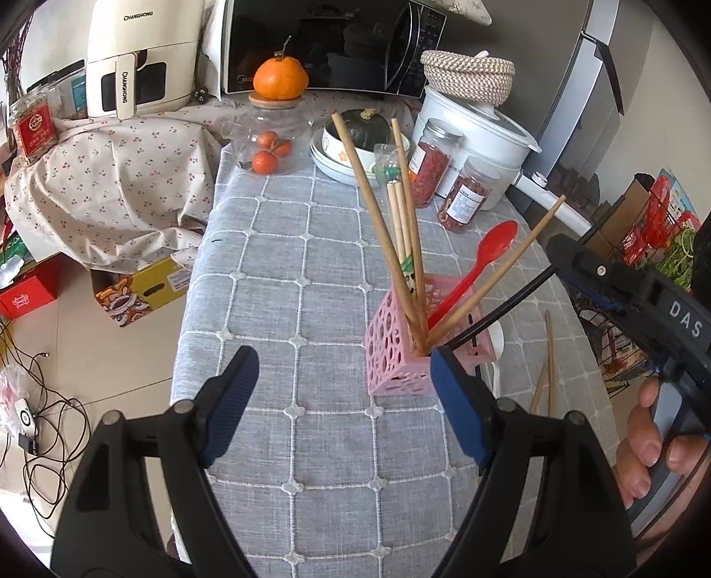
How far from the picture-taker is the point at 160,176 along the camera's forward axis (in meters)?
0.390

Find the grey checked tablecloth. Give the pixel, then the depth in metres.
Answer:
[311,249], 0.332 metres

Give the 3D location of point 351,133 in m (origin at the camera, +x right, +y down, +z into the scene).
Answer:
(0.013, -0.228, 0.382)

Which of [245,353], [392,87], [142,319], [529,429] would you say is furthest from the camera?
[142,319]

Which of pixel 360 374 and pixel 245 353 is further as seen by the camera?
pixel 360 374

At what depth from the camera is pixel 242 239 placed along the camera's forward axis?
31.9 centimetres

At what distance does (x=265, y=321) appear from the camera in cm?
26.3

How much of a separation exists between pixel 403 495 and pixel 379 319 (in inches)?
6.44

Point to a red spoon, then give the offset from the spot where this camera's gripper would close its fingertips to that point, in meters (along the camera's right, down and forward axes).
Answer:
(482, 262), offset (0.114, -0.048, 0.073)

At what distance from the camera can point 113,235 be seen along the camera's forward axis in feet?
1.295

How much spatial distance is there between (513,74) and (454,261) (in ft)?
1.163

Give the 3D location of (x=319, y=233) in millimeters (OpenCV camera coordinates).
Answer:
(-31, -60, 351)

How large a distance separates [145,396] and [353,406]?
492 mm

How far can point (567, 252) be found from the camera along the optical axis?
115mm

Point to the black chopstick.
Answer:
(507,305)

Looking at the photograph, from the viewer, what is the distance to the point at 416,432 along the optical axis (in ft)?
0.723

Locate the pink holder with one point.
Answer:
(402,351)

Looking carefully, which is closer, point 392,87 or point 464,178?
point 464,178

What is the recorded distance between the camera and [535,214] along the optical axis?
1.959 feet

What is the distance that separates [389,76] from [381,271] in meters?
0.450

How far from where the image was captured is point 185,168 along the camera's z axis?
0.413m
